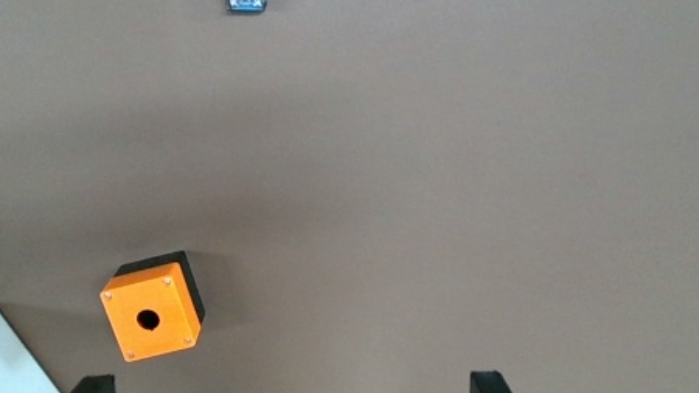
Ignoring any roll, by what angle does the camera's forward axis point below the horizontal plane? 72 degrees
